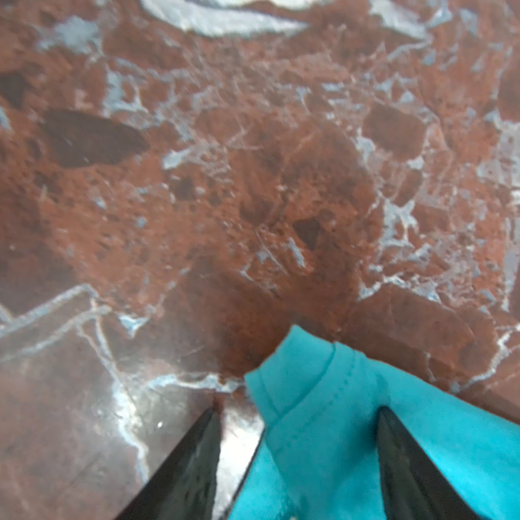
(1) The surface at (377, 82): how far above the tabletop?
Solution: Around 0.0 centimetres.
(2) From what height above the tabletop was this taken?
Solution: Around 9.2 centimetres.
